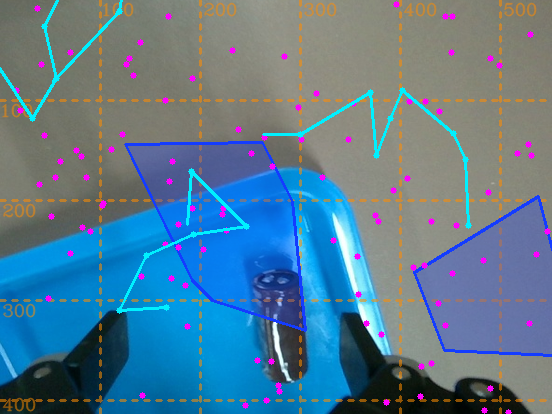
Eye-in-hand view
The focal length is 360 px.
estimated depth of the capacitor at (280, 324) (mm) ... 210
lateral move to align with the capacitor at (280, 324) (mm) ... right: 24
